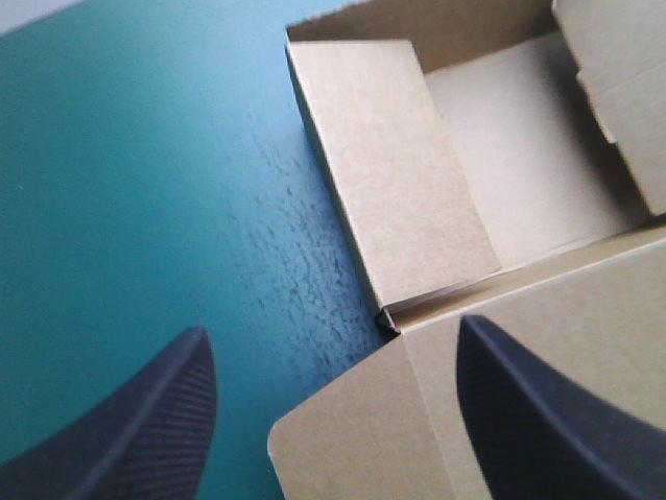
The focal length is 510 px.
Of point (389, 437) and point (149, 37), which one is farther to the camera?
point (149, 37)

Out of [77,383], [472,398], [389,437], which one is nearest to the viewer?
[472,398]

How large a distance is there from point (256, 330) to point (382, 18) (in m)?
0.242

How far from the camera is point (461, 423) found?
0.978ft

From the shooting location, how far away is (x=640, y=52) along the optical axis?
0.335m

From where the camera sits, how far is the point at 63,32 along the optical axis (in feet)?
1.472

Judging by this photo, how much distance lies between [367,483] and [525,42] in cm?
36.0

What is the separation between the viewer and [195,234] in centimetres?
41.2

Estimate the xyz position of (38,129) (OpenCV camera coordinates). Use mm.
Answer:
(-249, -102, 433)

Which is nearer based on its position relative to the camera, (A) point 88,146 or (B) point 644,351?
(B) point 644,351

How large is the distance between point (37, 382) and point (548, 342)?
36.0 cm

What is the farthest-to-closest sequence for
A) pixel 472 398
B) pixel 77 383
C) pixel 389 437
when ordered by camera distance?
pixel 77 383 > pixel 389 437 > pixel 472 398

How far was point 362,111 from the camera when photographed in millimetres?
322

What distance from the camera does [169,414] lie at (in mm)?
92

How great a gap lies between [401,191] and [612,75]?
17.5cm

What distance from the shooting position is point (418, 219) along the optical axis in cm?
31.3

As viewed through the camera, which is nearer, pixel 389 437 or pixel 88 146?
pixel 389 437

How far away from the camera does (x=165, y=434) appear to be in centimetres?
9.1

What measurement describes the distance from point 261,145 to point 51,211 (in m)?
0.178

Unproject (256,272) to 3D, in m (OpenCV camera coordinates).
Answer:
(-0.060, 0.018, 0.403)

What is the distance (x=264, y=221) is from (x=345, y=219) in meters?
0.104

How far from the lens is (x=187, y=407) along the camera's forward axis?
0.101 meters

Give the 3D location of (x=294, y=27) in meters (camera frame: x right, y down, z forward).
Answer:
(-0.025, -0.145, 0.331)
